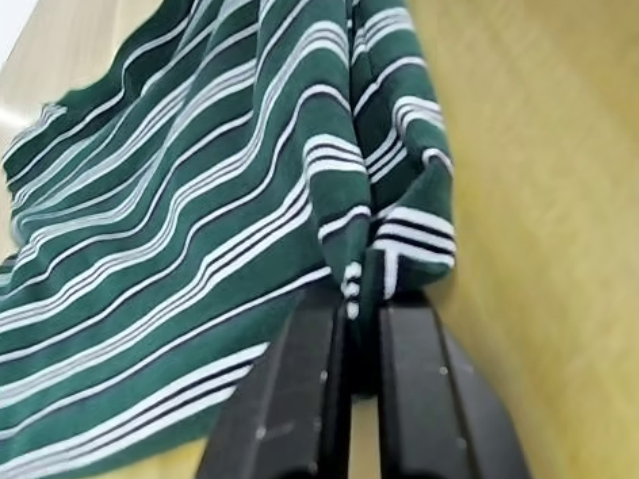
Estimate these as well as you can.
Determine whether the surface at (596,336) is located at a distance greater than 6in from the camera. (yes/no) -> no
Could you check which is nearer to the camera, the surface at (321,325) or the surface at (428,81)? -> surface at (321,325)
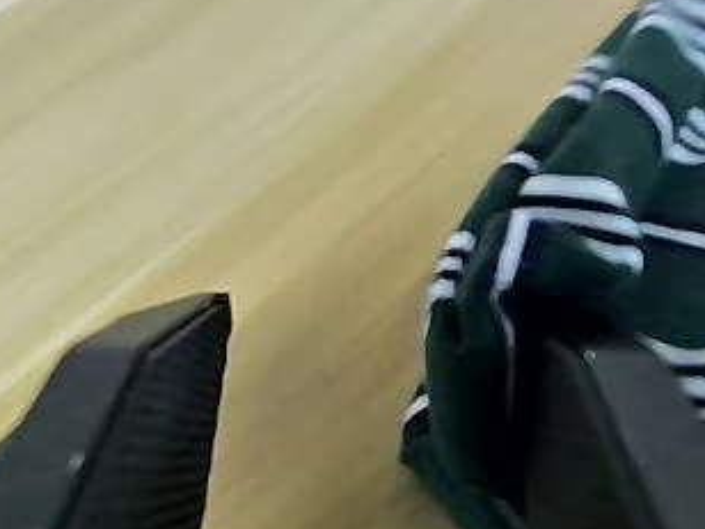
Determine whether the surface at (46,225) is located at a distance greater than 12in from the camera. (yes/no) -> no
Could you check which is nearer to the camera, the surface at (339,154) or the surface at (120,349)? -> surface at (120,349)
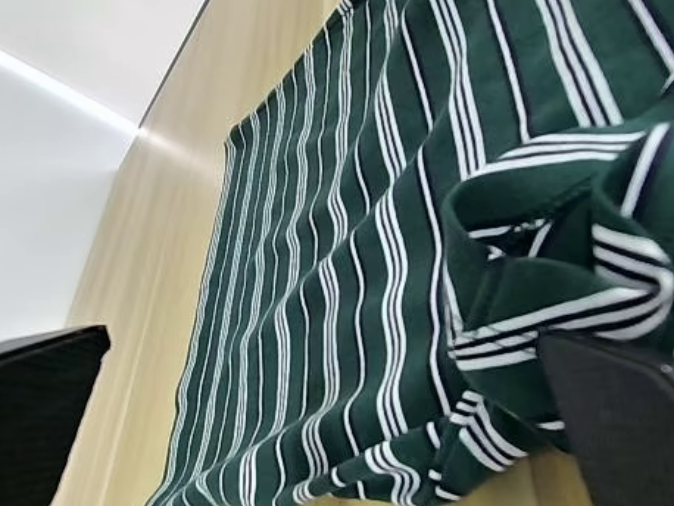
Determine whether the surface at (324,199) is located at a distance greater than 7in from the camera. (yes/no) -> yes
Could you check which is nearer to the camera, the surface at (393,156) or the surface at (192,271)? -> surface at (393,156)
